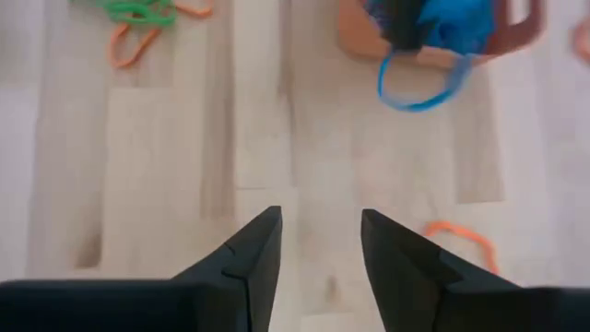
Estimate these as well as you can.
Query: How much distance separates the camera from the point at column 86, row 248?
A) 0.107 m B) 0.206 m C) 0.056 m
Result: B) 0.206 m
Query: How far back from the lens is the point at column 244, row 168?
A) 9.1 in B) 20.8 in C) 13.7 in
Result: A) 9.1 in
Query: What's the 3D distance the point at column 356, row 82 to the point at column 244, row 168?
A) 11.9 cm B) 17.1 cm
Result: A) 11.9 cm
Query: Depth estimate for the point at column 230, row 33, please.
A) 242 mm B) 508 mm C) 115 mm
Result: A) 242 mm
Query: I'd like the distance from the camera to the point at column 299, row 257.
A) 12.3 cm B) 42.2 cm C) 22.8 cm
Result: C) 22.8 cm
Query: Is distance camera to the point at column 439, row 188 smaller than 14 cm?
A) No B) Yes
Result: A) No
